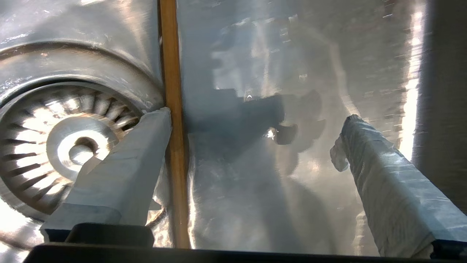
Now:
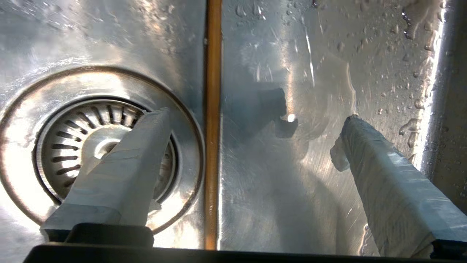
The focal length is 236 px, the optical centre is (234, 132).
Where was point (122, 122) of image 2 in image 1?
[95, 111]
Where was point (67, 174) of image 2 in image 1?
[24, 173]
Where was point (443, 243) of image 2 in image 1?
on the gripper
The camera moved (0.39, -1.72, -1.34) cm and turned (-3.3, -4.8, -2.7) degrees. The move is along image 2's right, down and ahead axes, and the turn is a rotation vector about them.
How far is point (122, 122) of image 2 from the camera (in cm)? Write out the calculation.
In image 1: (95, 111)
Lens distortion: small
Corrected for the turn = (95, 111) rotated by (3.3, 4.8, 2.7) degrees = (121, 93)
Parallax in y = 93 − 122 = -29 px
Pixels from centre = 93 − 132 = -39 px
Depth = (focal length × move down − pixels from centre × move ahead) ÷ parallax = (236 × (-1.72) − (-39) × (-1.34)) ÷ (-29) = (-405.92 − 52.26) ÷ (-29) = -458.18 ÷ (-29) = 15.8 cm
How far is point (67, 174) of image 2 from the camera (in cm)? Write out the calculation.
In image 1: (24, 173)
Lens distortion: small
Corrected for the turn = (24, 173) rotated by (3.3, 4.8, 2.7) degrees = (57, 148)
Parallax in y = 148 − 174 = -26 px
Pixels from centre = 148 − 132 = 16 px
Depth = (focal length × move down − pixels from centre × move ahead) ÷ parallax = (236 × (-1.72) − 16 × (-1.34)) ÷ (-26) = (-405.92 − (-21.44)) ÷ (-26) = -384.48 ÷ (-26) = 14.8 cm
